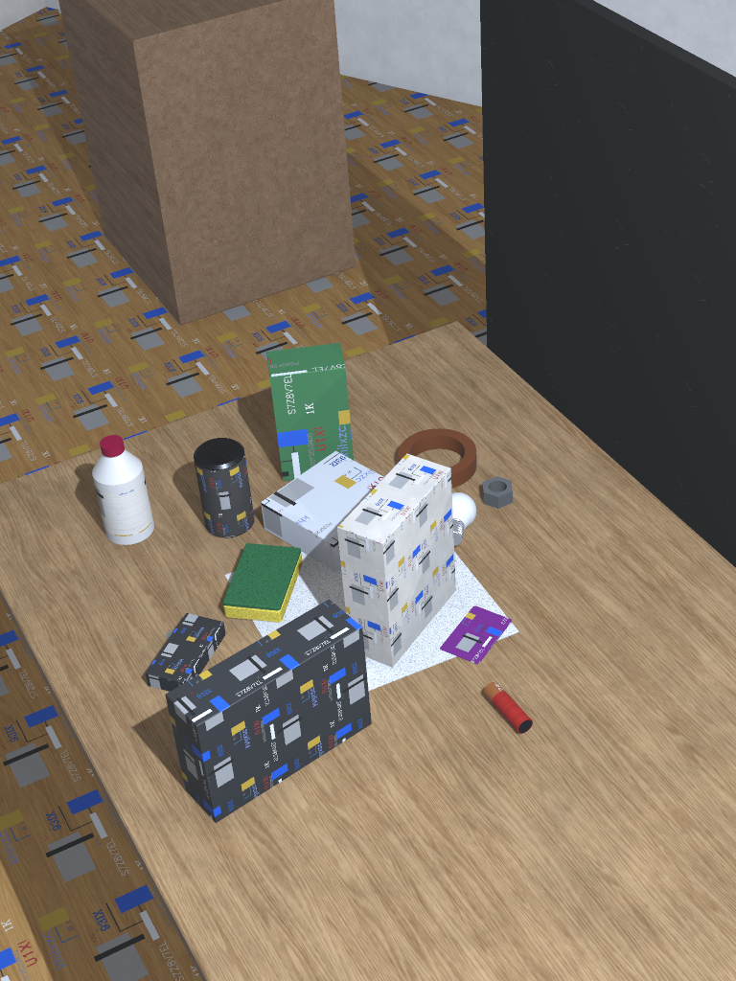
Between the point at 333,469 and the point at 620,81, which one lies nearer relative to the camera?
the point at 620,81

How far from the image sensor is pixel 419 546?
5.892 feet

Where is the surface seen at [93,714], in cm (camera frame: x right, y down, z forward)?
(-32.1, 26.2, 180.9)

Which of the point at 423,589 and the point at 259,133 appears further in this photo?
the point at 259,133

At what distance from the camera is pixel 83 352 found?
12.048ft

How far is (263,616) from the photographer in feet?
6.246

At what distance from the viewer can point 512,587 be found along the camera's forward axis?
6.330ft

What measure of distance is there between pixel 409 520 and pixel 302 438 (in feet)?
1.217

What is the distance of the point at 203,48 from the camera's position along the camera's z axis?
336.6 centimetres

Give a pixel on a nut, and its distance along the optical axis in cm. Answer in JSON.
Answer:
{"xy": [497, 491], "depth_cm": 207.5}

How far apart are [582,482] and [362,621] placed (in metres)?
0.431

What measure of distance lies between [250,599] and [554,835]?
49.5cm

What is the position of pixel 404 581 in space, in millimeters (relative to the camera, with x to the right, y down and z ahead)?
(43, 106, 1791)

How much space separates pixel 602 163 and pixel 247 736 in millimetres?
881

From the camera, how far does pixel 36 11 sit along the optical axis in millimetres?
5353

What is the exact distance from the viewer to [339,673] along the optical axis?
5.522 ft

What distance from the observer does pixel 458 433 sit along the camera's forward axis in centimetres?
214.3
